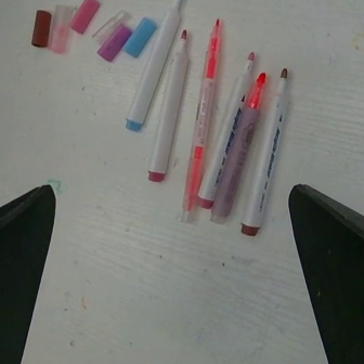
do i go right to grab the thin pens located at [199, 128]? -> yes
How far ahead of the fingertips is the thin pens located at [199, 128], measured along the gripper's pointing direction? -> 10.7 cm
